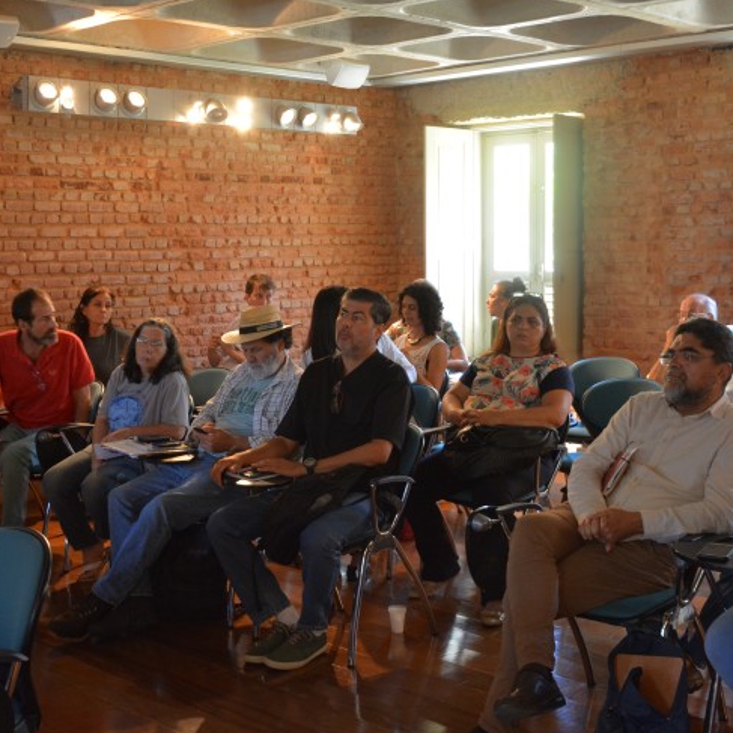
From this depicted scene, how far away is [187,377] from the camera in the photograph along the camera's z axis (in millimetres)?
6147

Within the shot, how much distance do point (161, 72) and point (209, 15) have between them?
1544mm

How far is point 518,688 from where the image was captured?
375cm

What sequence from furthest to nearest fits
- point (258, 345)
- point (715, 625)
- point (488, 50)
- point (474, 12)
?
point (488, 50)
point (474, 12)
point (258, 345)
point (715, 625)

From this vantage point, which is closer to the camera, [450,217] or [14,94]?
[14,94]

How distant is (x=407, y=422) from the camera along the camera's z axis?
4.97 metres

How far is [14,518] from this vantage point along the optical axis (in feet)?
21.4

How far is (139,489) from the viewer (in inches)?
215

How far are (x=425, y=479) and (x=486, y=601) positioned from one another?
0.62 meters

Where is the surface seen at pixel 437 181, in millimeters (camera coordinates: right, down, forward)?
(618, -1617, 10475)

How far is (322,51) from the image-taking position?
9116 millimetres

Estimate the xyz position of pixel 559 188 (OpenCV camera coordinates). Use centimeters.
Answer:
(155, -143, 966)

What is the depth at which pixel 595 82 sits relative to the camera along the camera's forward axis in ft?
31.4

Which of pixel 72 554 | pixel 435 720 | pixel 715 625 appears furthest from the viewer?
pixel 72 554

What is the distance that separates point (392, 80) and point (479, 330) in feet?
7.79

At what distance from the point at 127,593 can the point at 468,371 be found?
193cm

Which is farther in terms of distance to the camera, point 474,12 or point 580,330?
point 580,330

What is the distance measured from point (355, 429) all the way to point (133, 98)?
190 inches

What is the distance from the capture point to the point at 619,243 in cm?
960

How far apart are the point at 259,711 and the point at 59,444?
2.48 metres

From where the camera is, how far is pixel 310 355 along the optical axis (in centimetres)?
642

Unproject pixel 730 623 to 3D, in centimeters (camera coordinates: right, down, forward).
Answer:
(109, 77, 359)

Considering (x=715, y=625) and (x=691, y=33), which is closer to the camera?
(x=715, y=625)
